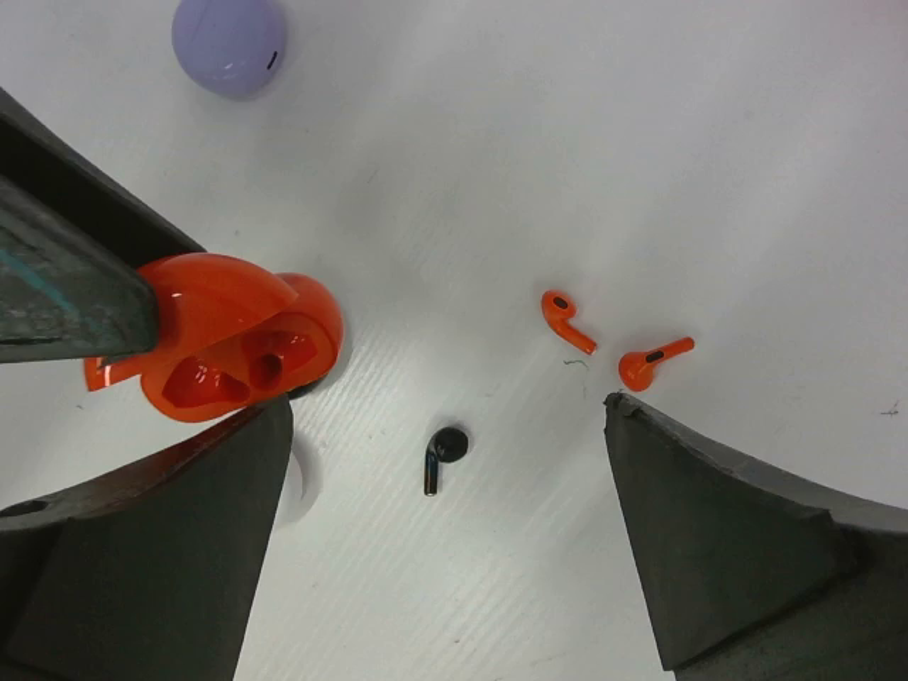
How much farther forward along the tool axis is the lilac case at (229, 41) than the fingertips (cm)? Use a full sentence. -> The remaining forward travel before the fingers are even with the lilac case at (229, 41) is 17.3 cm.
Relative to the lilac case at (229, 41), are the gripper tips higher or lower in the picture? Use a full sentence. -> The gripper tips are lower in the picture.
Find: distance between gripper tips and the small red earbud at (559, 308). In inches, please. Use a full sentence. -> The distance from the fingertips to the small red earbud at (559, 308) is 3.8 in.
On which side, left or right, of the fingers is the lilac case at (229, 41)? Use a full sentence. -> With respect to the fingers, the lilac case at (229, 41) is located on the left.
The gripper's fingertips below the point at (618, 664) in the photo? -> No.
